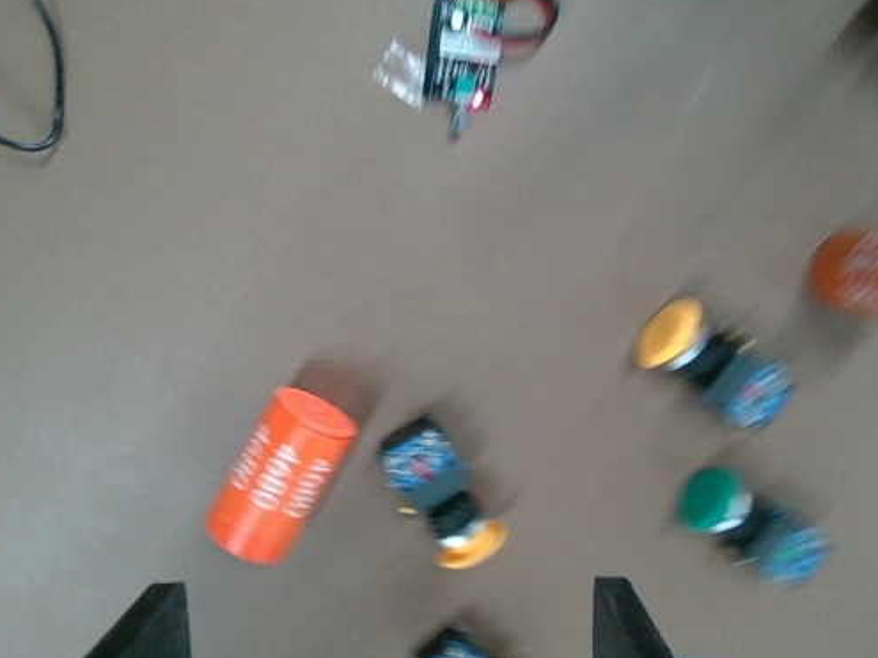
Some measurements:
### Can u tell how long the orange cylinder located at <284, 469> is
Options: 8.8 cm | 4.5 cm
8.8 cm

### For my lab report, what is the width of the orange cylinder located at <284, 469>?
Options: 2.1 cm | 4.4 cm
4.4 cm

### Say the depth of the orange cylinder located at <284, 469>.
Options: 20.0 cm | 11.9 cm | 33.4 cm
33.4 cm

